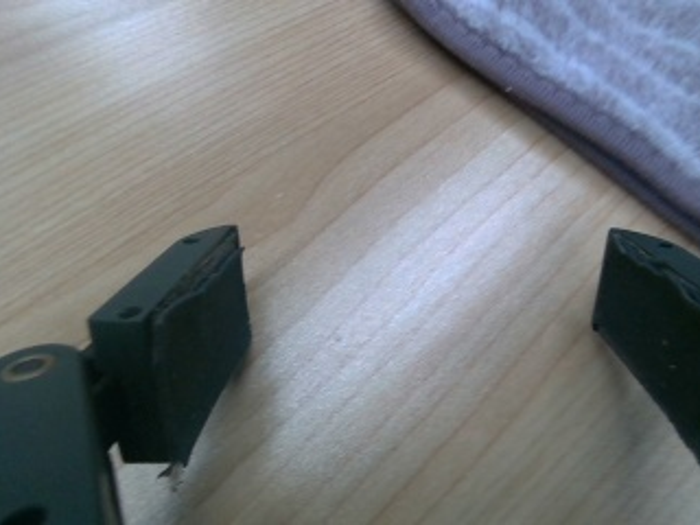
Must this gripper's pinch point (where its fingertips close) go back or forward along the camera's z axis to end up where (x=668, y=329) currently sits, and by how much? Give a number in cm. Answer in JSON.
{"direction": "back", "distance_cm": 3.3}

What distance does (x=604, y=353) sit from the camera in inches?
4.49

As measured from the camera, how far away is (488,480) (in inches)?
4.03

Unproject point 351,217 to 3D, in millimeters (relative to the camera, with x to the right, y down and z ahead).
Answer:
(1, -12, 130)

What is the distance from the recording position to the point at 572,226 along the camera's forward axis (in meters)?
0.13

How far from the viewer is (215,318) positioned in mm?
86

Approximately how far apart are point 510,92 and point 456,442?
4.18 inches

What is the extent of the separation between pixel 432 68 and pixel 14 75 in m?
0.12

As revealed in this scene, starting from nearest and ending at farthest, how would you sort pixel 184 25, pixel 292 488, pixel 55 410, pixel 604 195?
pixel 55 410 < pixel 292 488 < pixel 604 195 < pixel 184 25

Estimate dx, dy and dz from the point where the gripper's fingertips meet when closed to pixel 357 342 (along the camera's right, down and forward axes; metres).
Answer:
(-0.018, 0.017, 0.006)

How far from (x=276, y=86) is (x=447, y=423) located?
0.11 metres

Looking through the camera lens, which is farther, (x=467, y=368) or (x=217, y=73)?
(x=217, y=73)

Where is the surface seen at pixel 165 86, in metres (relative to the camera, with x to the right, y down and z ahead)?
(-0.055, -0.053, 0.147)

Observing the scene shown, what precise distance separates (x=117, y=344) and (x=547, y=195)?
11.5cm

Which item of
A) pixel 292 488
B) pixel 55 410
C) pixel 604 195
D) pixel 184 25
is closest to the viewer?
pixel 55 410

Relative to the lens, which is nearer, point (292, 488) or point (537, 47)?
point (292, 488)

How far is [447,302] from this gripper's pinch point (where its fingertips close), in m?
0.01

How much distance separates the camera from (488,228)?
12.9 centimetres

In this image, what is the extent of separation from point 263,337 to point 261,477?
3.1 cm

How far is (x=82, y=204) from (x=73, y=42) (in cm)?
6.4

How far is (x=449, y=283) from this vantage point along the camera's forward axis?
12.2cm

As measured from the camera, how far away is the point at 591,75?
0.14 m

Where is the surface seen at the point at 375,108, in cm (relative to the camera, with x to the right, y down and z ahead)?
(0.8, -4.8, 14.6)

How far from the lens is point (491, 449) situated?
0.344 feet

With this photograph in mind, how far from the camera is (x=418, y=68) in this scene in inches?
6.03

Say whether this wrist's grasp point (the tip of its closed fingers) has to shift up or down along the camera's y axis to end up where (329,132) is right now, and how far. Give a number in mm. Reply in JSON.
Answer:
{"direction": "up", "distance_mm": 41}

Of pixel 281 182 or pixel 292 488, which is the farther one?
pixel 281 182
